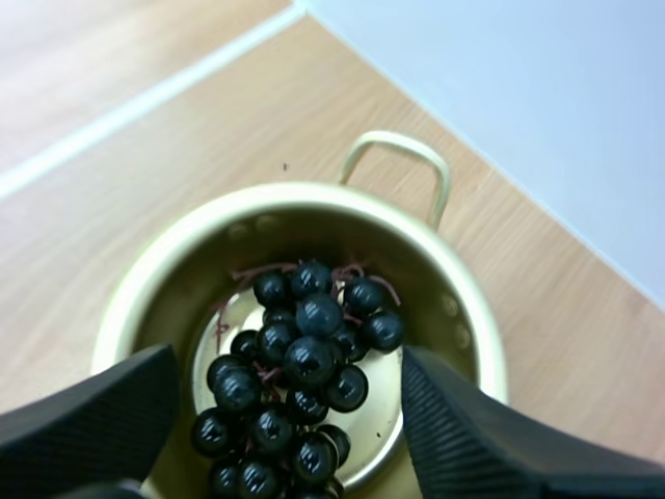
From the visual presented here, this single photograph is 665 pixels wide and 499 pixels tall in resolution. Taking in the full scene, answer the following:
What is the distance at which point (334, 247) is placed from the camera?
0.22 m

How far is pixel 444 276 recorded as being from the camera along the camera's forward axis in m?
0.18

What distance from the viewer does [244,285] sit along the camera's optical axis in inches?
9.05

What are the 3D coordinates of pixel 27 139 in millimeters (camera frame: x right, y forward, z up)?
(-204, 265, 76)

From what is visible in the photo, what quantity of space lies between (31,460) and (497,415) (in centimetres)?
7.8

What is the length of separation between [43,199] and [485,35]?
290 millimetres

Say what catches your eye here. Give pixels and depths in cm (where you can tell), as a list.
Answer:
- grapes [296, 377]
- pot [447, 301]: 18.5 cm

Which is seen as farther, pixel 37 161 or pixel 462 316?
pixel 37 161

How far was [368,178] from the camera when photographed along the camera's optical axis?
11.09 inches

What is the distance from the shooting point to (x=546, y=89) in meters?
0.23

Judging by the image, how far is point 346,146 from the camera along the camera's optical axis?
0.953ft

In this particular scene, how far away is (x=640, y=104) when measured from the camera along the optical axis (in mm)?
203

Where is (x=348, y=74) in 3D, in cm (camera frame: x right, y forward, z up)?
(1.1, 31.6, 14.1)

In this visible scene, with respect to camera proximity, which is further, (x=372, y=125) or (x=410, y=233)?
(x=372, y=125)

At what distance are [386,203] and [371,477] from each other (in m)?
0.14

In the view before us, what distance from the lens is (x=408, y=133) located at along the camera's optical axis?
30.0 cm

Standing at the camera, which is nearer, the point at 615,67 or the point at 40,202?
the point at 615,67

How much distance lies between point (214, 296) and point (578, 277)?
23.6 centimetres
